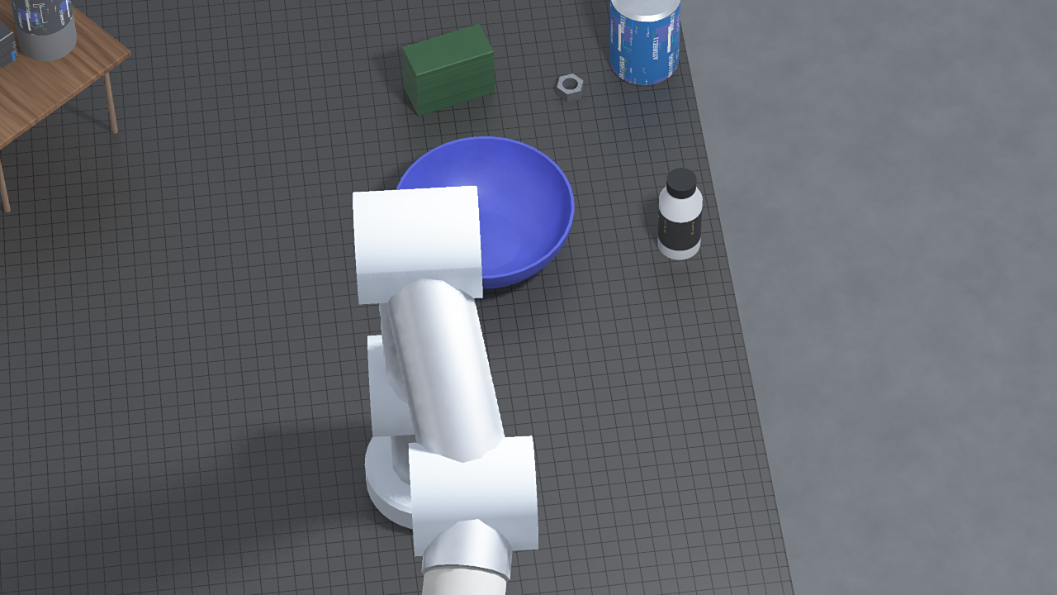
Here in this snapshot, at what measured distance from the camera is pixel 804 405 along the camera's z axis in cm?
424.0

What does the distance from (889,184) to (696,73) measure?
0.305 metres

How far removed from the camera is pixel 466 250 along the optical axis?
2.920 meters

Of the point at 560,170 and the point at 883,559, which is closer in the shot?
the point at 560,170

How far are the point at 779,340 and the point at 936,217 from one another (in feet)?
0.920

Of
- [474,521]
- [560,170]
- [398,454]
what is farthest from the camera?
[560,170]

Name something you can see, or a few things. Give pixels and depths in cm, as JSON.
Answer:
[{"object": "can", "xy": [644, 40], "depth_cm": 366.8}, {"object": "bottle", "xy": [680, 216], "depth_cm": 353.2}]

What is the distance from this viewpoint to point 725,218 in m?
4.415

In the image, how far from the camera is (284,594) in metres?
3.350

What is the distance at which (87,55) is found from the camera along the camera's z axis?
11.769 feet

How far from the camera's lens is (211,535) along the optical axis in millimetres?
3391

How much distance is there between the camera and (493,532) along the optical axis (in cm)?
292.0

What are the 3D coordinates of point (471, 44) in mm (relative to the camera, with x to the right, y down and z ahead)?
(-60, -266, 3679)

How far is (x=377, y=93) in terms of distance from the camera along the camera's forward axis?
3728 millimetres

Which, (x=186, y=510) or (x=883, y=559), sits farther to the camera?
(x=883, y=559)

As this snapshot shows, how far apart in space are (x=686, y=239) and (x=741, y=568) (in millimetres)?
379

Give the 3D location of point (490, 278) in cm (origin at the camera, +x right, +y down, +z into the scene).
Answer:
(-3.8, -1.9, 350.2)

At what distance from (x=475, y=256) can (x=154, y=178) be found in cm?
82.2
